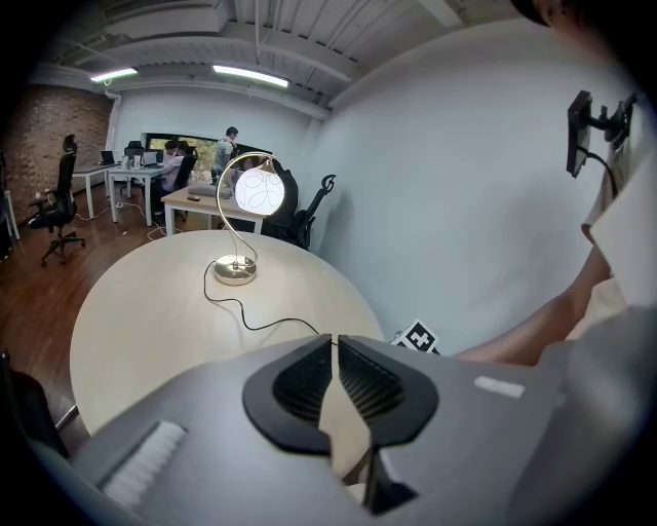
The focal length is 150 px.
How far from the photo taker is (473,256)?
51.9 centimetres

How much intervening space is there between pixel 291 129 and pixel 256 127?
2.565ft

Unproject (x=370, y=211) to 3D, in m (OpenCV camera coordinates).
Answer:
(0.306, -0.388, 1.161)

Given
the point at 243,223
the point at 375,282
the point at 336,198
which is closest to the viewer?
the point at 375,282

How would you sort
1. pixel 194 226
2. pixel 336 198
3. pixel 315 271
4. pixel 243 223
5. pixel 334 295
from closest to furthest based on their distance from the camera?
pixel 334 295 < pixel 315 271 < pixel 243 223 < pixel 336 198 < pixel 194 226

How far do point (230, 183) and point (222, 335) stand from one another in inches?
63.32

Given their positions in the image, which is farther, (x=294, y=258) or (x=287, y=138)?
(x=287, y=138)

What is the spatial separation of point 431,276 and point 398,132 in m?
1.091

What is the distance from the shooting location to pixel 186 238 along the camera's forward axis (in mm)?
535

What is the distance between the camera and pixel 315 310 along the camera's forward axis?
1.673 feet

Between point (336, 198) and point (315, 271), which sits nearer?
point (315, 271)

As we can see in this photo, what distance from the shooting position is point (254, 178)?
13.12 inches

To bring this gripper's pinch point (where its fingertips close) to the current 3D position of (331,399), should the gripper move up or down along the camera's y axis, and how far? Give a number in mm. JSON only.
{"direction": "down", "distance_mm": 259}

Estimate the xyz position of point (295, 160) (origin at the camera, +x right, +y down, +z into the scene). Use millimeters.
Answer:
(-847, -2381, 3275)

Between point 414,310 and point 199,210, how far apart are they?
1507 millimetres

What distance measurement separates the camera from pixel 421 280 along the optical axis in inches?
28.85

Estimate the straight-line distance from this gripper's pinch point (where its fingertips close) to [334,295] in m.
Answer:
0.511

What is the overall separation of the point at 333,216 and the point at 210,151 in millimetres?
3453

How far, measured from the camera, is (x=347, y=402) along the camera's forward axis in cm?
28.4

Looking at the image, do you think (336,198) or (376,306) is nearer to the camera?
(376,306)

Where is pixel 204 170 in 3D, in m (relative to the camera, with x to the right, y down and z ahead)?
(-2.848, -2.057, 2.644)

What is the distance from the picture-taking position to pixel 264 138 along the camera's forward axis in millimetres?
2778

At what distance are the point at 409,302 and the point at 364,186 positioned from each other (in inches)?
39.12

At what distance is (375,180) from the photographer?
3.725ft

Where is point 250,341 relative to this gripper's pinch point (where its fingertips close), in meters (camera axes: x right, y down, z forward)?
(-0.205, 0.147, 0.225)

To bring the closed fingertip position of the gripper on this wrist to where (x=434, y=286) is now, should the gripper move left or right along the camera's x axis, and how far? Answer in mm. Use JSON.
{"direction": "right", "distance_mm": 493}

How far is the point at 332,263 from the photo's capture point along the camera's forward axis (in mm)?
1588
